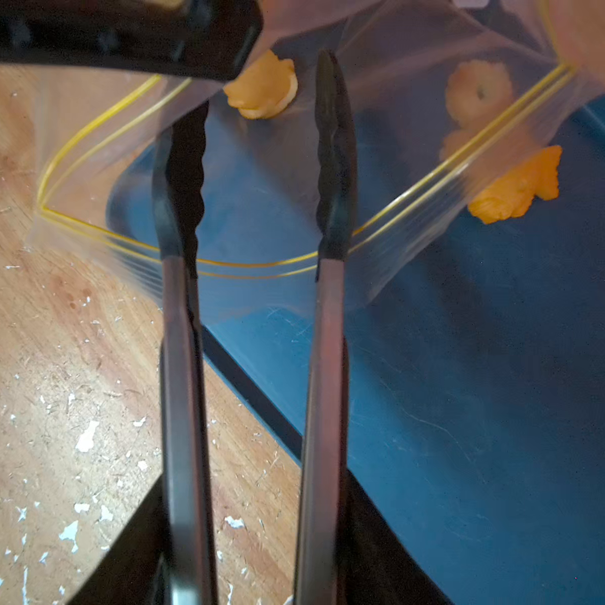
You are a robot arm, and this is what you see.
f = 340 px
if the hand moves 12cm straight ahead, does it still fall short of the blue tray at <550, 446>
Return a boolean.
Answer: false
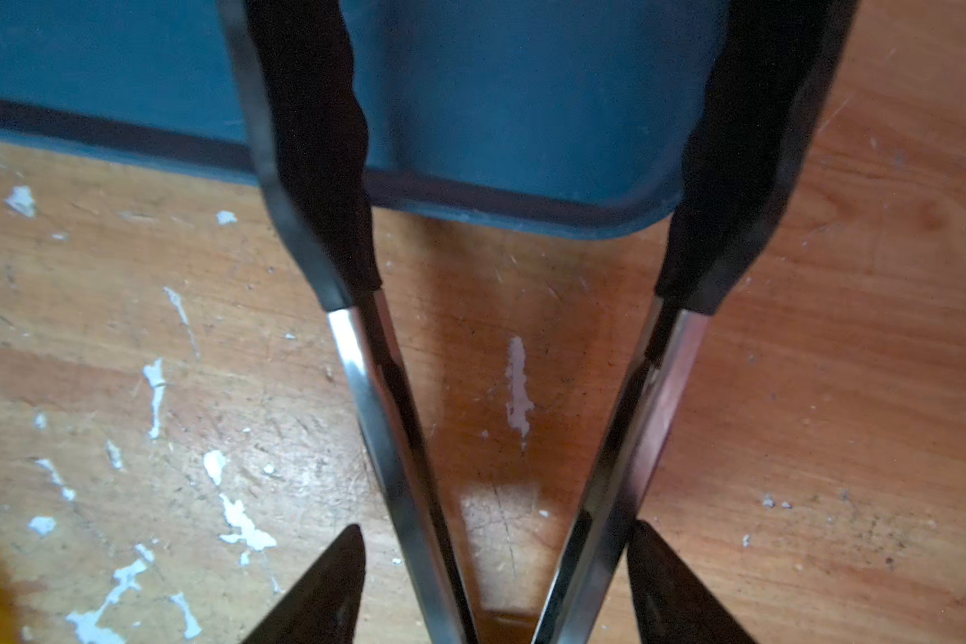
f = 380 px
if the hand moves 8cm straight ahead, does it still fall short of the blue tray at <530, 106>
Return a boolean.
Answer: false
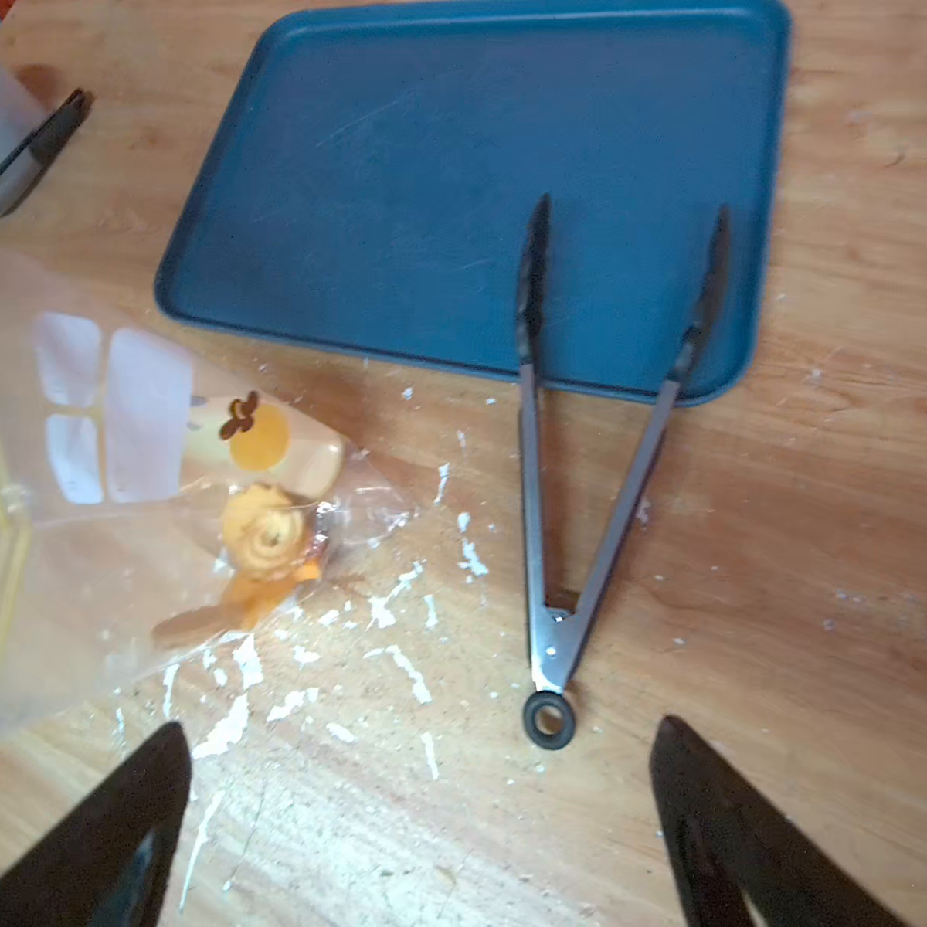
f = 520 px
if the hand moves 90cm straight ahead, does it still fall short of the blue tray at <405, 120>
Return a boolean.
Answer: false
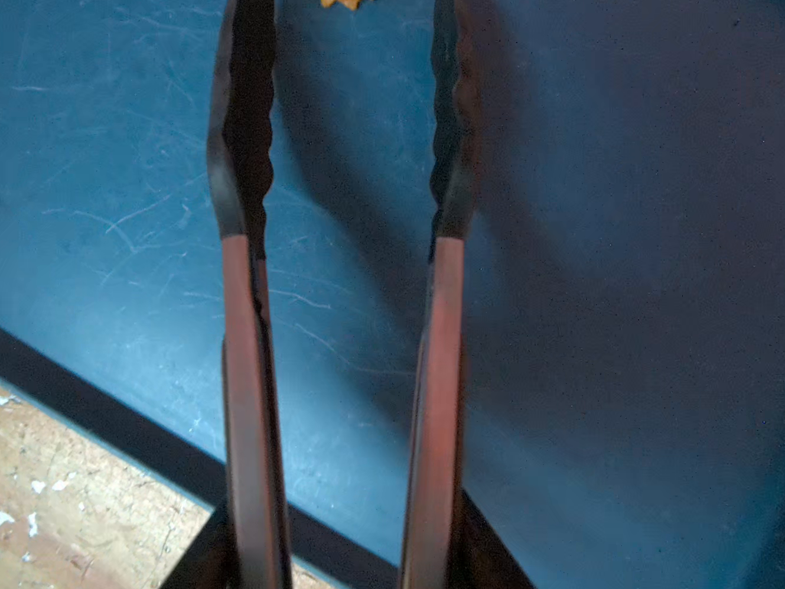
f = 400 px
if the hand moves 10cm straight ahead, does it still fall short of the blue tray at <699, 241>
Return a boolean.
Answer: false
